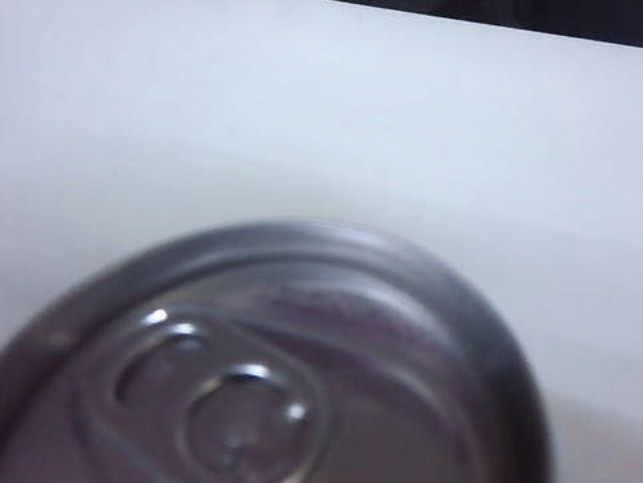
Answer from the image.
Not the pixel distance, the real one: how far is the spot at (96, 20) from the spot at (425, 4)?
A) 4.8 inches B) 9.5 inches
B) 9.5 inches

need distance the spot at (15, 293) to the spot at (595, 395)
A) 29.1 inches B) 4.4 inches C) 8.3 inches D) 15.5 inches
C) 8.3 inches

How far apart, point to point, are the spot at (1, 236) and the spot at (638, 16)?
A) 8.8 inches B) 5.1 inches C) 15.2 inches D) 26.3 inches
C) 15.2 inches

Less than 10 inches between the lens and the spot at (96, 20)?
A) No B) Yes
A) No

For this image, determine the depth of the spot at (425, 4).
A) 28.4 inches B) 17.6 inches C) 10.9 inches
B) 17.6 inches

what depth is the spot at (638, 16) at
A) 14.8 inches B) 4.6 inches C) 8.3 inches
A) 14.8 inches

